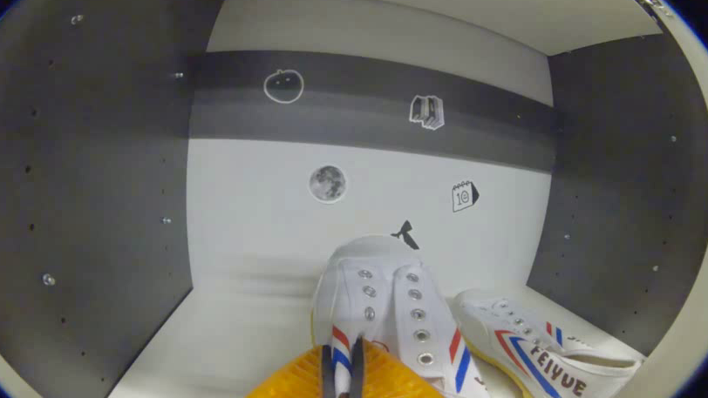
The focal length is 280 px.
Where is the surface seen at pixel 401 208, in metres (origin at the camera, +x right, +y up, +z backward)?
(0.058, -0.013, -0.336)

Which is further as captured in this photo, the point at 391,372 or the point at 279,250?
the point at 279,250

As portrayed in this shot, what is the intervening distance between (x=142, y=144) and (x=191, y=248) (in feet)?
0.555

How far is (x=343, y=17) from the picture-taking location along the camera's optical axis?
0.283m

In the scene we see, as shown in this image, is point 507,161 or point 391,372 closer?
point 391,372

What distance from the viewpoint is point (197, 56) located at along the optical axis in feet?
0.802

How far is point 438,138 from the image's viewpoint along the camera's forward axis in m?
0.328

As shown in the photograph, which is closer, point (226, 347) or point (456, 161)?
point (226, 347)

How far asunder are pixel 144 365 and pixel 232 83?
1.163ft

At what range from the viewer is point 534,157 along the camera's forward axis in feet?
1.187

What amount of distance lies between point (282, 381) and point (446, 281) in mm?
331

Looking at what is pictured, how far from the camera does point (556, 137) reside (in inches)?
14.06

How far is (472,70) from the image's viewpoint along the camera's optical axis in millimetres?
326

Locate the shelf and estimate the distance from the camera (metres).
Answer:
(193, 360), 0.194 metres

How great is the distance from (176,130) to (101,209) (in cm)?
14.0

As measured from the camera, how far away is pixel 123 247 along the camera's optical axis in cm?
16.6

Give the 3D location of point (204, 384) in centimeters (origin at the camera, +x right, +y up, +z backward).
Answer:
(-13.0, -18.6, -16.7)

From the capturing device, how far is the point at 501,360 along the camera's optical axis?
0.166 meters
